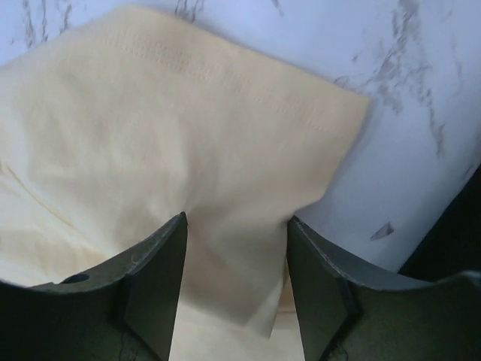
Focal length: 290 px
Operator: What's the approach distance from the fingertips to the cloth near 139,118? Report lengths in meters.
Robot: 0.043 m
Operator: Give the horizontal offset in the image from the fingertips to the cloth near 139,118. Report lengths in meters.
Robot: Left by 0.050 m
